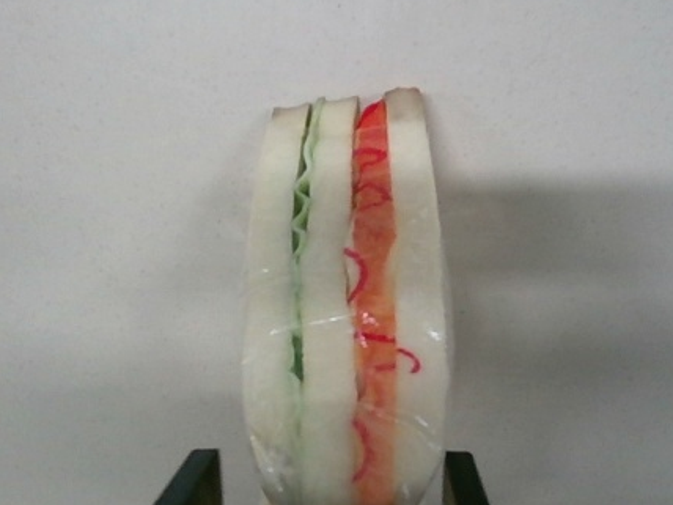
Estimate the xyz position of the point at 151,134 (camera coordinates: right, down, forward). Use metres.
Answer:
(-0.058, -0.037, 0.199)

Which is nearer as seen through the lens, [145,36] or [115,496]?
[145,36]

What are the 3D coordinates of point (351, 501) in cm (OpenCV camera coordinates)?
(0.3, 5.2, 12.4)

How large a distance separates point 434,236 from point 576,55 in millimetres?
80

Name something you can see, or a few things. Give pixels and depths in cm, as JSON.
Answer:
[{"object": "sandwich", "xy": [346, 351], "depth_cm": 13.2}, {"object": "cream tray", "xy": [659, 129], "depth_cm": 18.2}]

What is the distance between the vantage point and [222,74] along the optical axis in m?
0.192

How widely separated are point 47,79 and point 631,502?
248 mm

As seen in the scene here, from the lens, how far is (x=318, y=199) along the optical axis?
15.8 centimetres

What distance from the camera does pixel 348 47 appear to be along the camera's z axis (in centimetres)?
18.6

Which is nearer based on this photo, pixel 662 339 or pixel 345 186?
pixel 345 186

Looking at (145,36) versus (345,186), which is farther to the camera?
(145,36)

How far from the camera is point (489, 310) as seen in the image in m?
0.202

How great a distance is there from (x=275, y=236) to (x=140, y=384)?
10.4cm

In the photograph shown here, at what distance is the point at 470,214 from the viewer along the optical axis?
0.638 feet

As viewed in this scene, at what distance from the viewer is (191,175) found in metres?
0.201

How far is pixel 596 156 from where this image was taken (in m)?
0.186

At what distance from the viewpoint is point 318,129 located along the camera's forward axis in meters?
0.178

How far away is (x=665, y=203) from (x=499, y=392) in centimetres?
8.3
